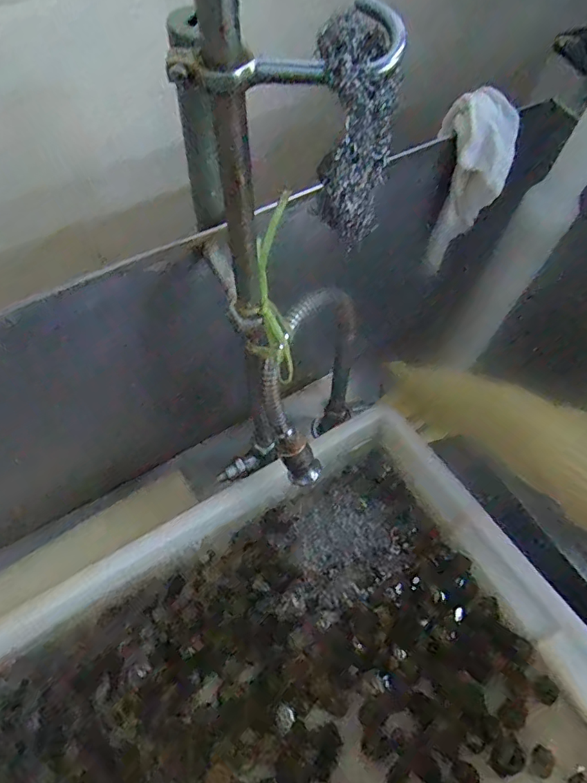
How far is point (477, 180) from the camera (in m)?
0.46
